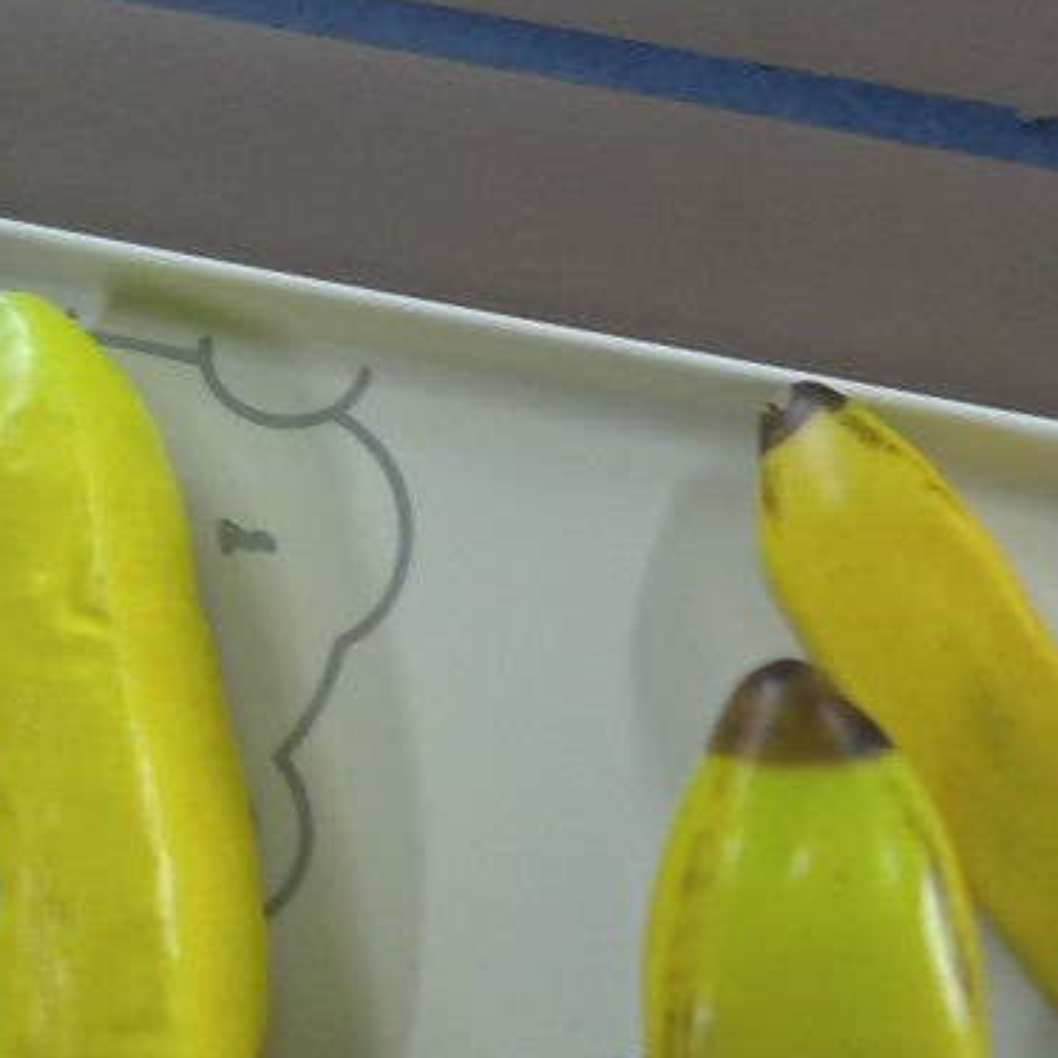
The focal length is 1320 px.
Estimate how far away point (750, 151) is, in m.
0.233
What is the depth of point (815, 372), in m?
0.226
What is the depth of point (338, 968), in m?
0.214
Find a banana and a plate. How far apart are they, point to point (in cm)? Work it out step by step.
Banana: pixel (815, 957), depth ≈ 13.0 cm
Plate: pixel (475, 526), depth ≈ 22.4 cm
Offset in the image plane ≈ 6.1 cm
Depth offset = 22.4 - 13.0 = 9.4 cm
Distance = √(offset in the image plane² + depth offset²) = √(6.1² + 9.4²) = 11.2 cm
